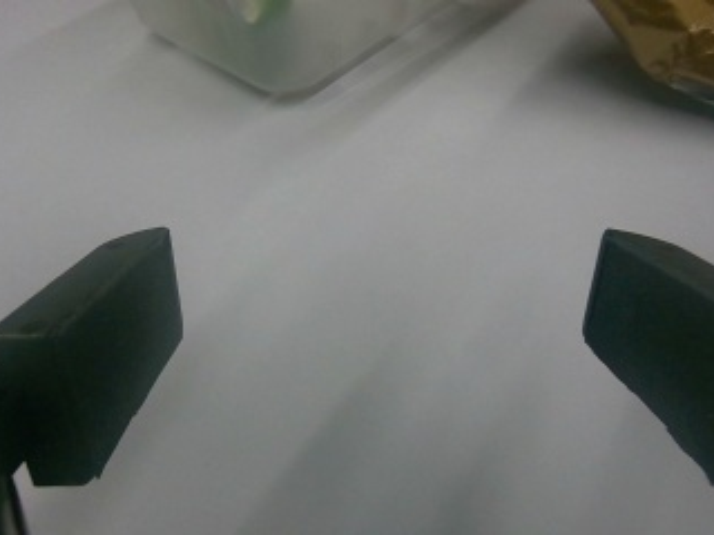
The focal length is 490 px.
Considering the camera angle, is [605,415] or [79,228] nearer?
[605,415]

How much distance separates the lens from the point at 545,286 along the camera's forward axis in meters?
0.158

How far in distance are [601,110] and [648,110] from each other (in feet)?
0.065

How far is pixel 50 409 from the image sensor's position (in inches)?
2.48

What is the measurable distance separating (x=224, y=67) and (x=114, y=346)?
197mm

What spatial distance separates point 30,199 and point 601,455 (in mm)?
226

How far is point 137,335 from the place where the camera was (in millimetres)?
78

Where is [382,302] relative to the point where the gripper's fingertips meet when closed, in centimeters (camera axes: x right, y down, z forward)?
(0.5, 1.6, 5.0)

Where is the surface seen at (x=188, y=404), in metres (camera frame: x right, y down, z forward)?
(-0.049, 0.040, 0.140)

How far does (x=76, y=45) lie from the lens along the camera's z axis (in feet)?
0.910

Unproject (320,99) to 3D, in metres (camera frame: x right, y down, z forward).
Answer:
(-0.017, -0.079, 0.228)

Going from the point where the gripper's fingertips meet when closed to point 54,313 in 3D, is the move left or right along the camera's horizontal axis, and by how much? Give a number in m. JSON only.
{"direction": "left", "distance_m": 0.045}

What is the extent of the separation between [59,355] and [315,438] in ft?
0.273

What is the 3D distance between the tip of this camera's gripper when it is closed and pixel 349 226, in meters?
0.072

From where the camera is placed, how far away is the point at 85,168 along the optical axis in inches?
8.23

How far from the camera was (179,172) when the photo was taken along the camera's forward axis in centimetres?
20.3

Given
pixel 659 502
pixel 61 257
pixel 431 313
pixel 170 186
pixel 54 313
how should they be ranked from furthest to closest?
pixel 170 186
pixel 61 257
pixel 431 313
pixel 659 502
pixel 54 313

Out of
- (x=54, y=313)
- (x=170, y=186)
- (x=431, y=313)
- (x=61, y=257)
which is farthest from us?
(x=170, y=186)

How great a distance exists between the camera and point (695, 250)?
0.535 ft

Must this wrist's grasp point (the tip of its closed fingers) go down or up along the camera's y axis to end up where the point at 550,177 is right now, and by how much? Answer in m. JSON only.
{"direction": "up", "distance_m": 0.031}

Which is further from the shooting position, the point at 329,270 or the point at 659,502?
the point at 329,270

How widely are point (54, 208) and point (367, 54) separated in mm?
160

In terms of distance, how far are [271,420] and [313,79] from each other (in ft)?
0.511

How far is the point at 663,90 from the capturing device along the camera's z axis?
219 millimetres

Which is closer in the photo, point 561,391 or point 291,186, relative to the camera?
point 561,391

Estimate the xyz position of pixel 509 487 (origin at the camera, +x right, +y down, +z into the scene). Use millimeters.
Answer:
(38, 55, 121)

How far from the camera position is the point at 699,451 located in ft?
0.227
